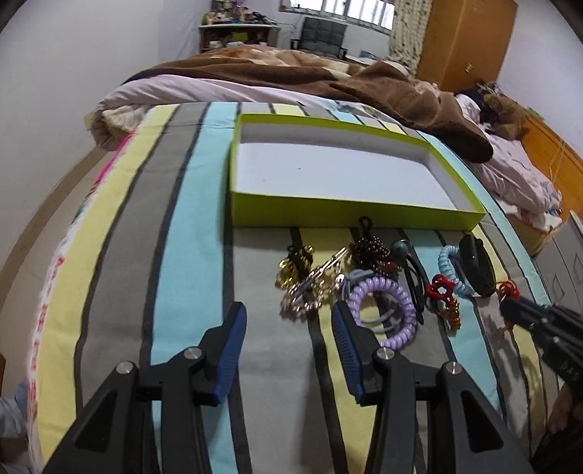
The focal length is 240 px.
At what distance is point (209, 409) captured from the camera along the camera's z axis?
0.316 ft

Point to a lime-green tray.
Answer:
(353, 213)

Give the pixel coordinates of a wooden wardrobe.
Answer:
(466, 33)

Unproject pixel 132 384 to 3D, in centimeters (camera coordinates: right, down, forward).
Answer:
(-5.0, 4.6, 5.2)

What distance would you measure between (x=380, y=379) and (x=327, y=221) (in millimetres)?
135

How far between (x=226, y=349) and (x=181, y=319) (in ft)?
0.205

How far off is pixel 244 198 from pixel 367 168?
17.1 centimetres

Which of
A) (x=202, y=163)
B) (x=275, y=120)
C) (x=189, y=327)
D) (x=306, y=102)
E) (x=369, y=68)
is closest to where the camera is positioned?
(x=189, y=327)

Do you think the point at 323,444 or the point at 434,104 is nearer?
the point at 323,444

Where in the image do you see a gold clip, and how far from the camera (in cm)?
(310,286), 15.2 cm

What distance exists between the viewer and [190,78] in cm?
47.8

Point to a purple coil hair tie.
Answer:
[382, 313]

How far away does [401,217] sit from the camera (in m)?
0.194

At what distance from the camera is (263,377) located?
0.373ft

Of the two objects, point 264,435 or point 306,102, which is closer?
point 264,435

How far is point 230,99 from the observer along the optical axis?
1.616 feet

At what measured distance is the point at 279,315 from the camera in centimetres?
14.0

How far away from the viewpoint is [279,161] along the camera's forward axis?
244 millimetres

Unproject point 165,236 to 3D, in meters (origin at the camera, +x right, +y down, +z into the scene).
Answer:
(-0.095, -0.001, 0.163)

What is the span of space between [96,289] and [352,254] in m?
0.188

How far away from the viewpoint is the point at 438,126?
0.491 meters
